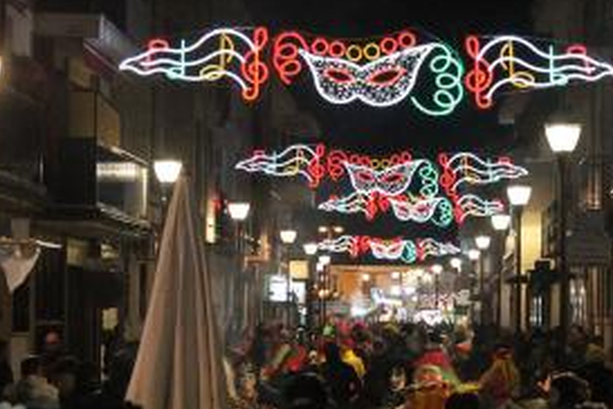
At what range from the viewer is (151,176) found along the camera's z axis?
4515cm

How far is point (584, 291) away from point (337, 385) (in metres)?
33.3

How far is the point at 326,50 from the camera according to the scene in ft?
82.1

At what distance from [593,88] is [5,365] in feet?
102

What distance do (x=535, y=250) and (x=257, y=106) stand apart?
12035 millimetres

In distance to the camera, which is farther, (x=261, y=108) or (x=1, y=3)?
(x=261, y=108)

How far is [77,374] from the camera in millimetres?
16299

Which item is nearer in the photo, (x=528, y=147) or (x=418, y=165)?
(x=418, y=165)

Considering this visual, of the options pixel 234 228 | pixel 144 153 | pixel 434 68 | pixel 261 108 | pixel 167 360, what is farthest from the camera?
pixel 261 108

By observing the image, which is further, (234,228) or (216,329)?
(234,228)

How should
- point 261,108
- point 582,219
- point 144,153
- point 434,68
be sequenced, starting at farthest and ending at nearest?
point 261,108 → point 144,153 → point 582,219 → point 434,68

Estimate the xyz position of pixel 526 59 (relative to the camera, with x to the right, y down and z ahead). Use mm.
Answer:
(2944, -1935, 24992)

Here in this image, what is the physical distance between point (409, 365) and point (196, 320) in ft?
56.3

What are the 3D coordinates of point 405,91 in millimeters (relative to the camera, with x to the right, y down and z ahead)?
(1309, -1500, 24739)

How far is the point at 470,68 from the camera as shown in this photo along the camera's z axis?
24.9 meters

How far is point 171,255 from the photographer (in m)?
10.6

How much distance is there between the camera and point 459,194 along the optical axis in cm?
5944

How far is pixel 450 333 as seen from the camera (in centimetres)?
5459

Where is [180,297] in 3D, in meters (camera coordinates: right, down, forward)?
(-0.72, 0.53, 10.60)

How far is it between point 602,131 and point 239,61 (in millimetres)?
25341

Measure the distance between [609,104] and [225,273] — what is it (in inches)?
692

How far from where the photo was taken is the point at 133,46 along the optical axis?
3716cm

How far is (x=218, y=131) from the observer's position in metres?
60.1
